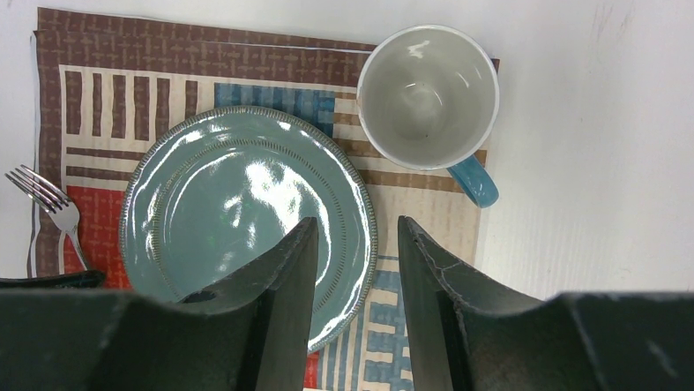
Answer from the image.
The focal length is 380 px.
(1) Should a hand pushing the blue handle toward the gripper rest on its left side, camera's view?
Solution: no
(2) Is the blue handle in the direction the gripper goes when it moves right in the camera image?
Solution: yes
